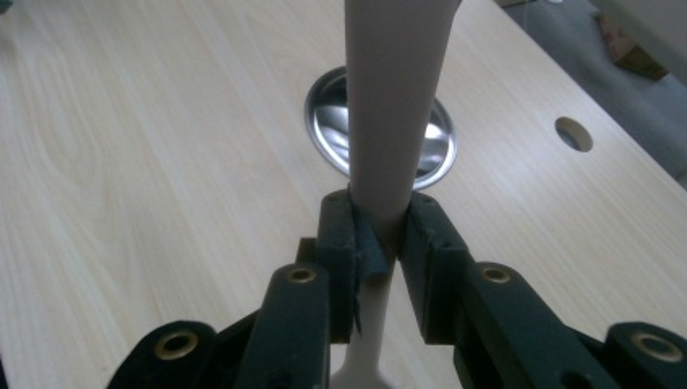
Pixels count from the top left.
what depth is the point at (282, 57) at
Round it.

Roughly 33 centimeters from the viewpoint.

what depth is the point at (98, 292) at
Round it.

Roughly 21 centimeters from the viewpoint.

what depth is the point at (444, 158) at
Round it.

Roughly 32 centimeters from the viewpoint.

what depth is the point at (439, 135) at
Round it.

Roughly 33 centimeters from the viewpoint.

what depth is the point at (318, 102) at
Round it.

Roughly 31 centimeters from the viewpoint.

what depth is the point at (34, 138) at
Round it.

Roughly 24 centimeters from the viewpoint.

